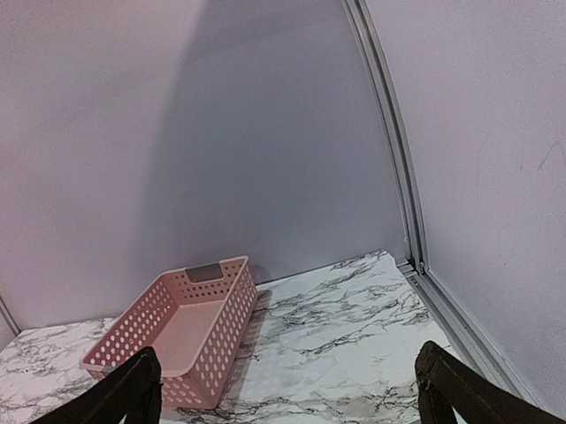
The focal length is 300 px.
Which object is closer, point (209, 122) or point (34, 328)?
point (209, 122)

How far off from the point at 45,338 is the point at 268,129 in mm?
800

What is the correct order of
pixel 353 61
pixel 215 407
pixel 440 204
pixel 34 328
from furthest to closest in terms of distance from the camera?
pixel 34 328, pixel 353 61, pixel 440 204, pixel 215 407

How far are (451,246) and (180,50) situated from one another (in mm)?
574

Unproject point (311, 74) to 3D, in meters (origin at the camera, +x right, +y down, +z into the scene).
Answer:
(0.048, -0.240, 0.494)

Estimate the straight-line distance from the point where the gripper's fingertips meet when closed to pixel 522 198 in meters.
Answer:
0.26

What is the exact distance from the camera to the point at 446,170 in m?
0.38

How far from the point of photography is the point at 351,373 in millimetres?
317

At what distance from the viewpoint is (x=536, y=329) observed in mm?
216

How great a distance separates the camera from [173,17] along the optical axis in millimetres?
458

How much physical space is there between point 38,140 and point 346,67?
68.1 cm

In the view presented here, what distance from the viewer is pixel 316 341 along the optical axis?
15.50 inches

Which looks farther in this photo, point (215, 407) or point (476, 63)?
point (215, 407)

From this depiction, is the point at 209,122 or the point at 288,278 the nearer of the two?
the point at 209,122

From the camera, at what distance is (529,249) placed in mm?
221

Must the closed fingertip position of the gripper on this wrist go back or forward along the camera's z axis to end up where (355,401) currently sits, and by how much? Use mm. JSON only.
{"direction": "forward", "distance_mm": 181}

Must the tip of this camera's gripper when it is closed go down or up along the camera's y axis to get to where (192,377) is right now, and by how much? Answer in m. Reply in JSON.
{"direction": "down", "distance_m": 0.131}

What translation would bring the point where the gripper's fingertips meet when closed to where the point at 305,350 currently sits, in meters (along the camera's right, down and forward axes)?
(0.028, 0.137, 0.288)

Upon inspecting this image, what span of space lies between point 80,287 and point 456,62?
86.0cm

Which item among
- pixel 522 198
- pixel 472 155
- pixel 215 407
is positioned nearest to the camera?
pixel 522 198

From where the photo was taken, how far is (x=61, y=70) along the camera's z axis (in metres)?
0.48

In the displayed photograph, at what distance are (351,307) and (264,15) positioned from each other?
51.8 centimetres

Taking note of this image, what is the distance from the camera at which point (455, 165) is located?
343 mm

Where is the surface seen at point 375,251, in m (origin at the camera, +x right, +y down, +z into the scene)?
(0.183, 0.082, 0.586)

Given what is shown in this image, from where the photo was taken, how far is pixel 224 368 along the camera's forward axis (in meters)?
0.36

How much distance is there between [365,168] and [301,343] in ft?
1.07

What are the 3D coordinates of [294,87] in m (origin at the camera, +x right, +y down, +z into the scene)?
(0.019, -0.216, 0.501)
